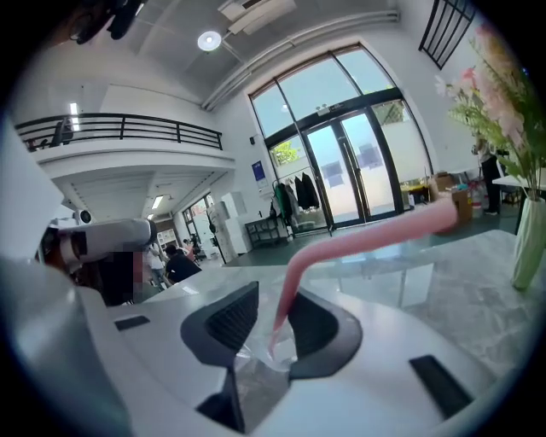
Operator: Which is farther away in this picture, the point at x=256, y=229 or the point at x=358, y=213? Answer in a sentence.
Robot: The farther one is the point at x=256, y=229.
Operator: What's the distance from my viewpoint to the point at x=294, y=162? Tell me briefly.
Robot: 9.6 feet from the camera.
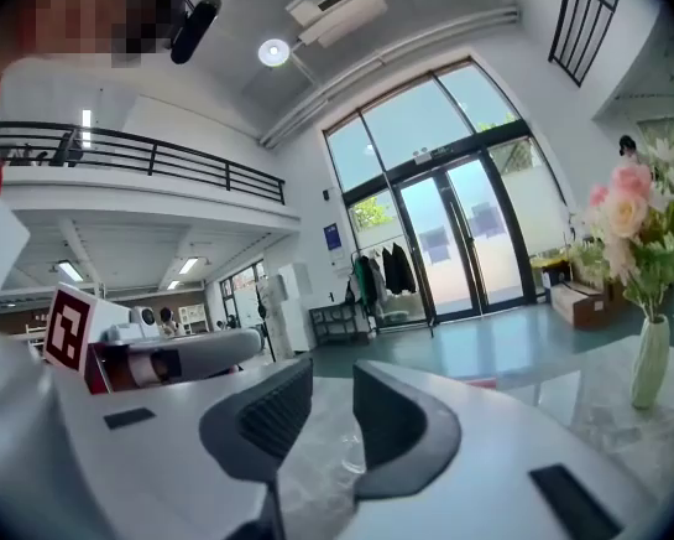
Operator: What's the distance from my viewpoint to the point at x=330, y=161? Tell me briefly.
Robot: 11.4 feet from the camera.
